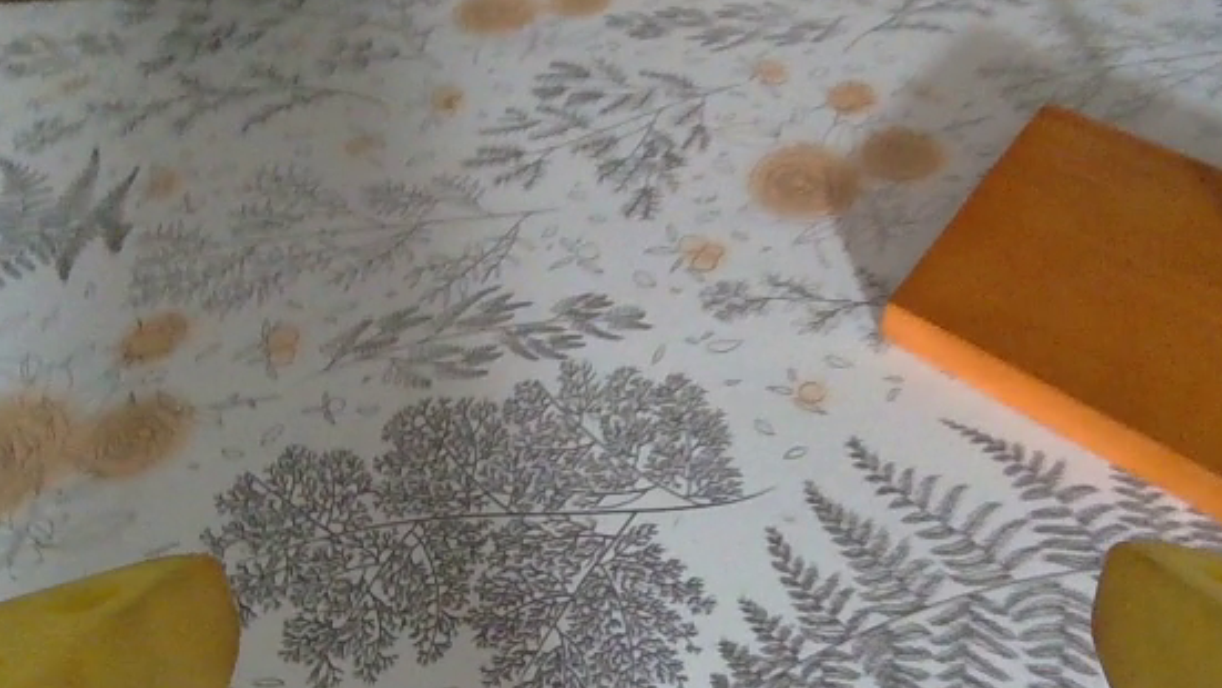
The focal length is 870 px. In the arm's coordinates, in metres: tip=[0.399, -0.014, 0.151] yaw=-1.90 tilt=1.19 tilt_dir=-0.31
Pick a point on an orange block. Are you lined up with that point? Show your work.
Orange block: pixel (1136, 298)
Spot straight below the gripper: below the image
Offset right in the image ≈ 0.142 m
Offset up in the image ≈ 0.133 m
Image right, in the arm's axes = (cos(yaw), sin(yaw)) = (cos(-1.90), sin(-1.90)) = (-0.323, -0.946)
Image up, in the arm's axes = (-sin(yaw), cos(yaw)) = (0.946, -0.323)
Move = offset right · image right + offset up · image up = 0.142 · (-0.323, -0.946) + 0.133 · (0.946, -0.323) = (0.080, -0.177) m
New position = tip + move = (0.399, -0.014) + (0.080, -0.177) = (0.479, -0.191) m
Length of the move = √(0.080² + (-0.177)²) = 0.194 m
Lined up (within 0.02 m)? 0.194 ≥ 0.02, so no
